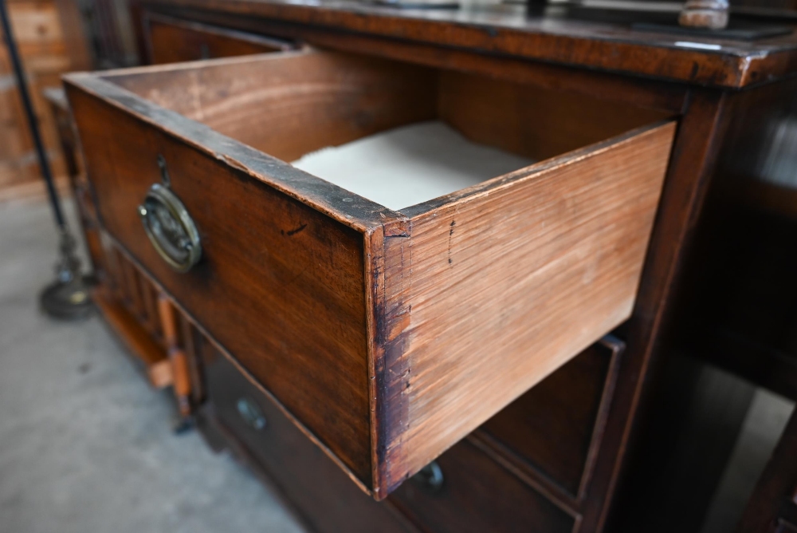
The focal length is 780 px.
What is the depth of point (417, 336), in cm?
50.0
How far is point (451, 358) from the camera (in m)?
0.530
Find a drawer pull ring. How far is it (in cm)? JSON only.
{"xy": [170, 225], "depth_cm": 66.0}
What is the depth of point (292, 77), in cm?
88.1
